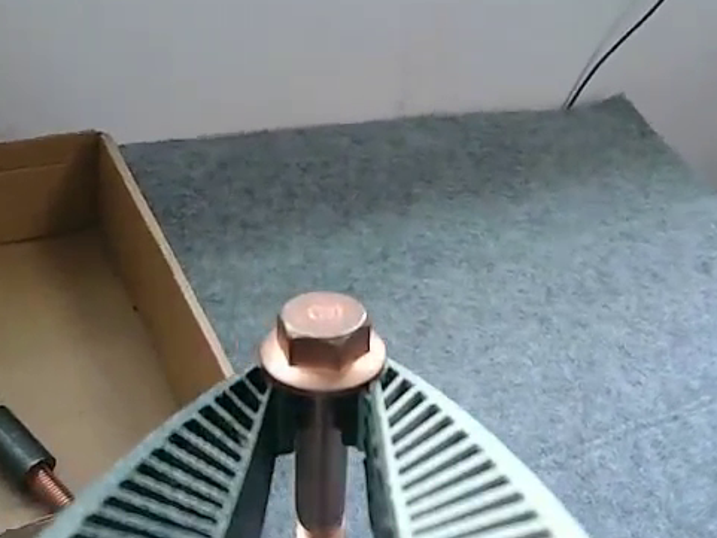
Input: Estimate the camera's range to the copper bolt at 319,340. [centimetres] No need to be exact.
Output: Approx. 11 centimetres
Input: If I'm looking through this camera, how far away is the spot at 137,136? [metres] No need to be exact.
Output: Approx. 0.42 metres
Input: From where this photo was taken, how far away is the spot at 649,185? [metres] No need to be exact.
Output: Approx. 0.52 metres
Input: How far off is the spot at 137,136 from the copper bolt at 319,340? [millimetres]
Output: Approx. 356 millimetres
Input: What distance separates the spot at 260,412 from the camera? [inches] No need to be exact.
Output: Approx. 4 inches
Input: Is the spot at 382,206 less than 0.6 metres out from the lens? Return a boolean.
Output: True
